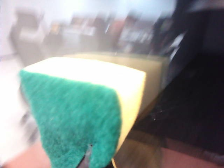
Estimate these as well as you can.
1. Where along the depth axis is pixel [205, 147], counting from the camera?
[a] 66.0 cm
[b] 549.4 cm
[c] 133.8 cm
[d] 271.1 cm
[a]
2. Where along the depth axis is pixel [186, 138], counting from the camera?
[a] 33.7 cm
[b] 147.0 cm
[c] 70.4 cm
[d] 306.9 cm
[c]
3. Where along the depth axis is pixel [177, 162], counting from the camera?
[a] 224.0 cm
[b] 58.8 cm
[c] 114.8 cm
[b]
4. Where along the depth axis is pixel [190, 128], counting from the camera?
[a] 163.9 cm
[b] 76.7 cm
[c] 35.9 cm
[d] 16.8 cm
[b]
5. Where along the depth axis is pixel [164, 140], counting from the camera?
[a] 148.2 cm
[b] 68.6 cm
[b]
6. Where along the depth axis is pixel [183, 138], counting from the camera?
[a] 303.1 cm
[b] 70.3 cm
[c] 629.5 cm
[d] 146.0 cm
[b]
